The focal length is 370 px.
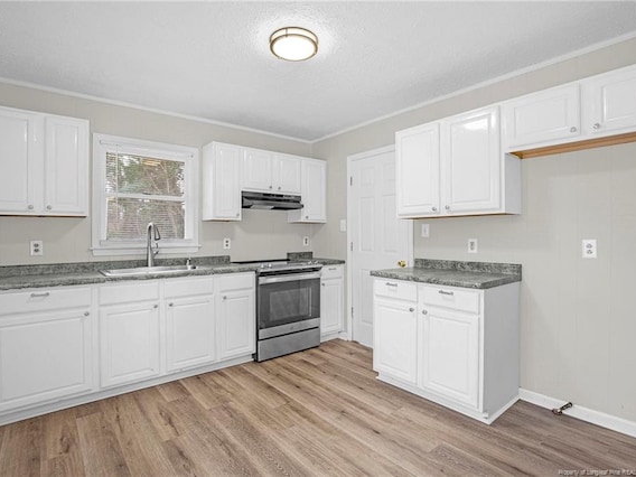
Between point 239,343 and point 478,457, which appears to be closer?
point 478,457

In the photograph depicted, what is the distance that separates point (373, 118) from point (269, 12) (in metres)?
2.09

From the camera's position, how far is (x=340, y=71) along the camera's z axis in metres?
2.84

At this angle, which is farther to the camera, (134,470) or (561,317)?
(561,317)

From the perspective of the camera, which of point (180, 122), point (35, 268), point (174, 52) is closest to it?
point (174, 52)

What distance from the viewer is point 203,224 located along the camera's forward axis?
3.97 metres

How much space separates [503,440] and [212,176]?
10.7 ft

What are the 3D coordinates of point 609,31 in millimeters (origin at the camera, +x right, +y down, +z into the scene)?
(1827, -1294, 2295)

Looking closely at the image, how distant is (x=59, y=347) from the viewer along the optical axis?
2.61 meters

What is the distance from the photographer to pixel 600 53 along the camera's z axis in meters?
2.45

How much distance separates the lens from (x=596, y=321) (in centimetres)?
246

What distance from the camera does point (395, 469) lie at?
6.48 ft

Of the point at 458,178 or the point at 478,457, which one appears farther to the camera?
the point at 458,178

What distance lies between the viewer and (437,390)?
2690 mm

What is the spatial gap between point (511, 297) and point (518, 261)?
312 millimetres

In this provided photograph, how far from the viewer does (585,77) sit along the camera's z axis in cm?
249

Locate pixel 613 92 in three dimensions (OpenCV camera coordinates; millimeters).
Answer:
(1732, -858, 2151)

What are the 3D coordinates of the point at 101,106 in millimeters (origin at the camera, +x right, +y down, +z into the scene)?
(-1969, -1196, 3360)

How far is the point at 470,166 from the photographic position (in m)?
2.77

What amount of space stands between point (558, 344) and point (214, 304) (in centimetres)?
278

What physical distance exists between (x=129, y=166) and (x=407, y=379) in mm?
3157

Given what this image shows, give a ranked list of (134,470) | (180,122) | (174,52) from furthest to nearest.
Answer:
(180,122) → (174,52) → (134,470)

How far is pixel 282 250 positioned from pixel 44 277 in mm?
2455
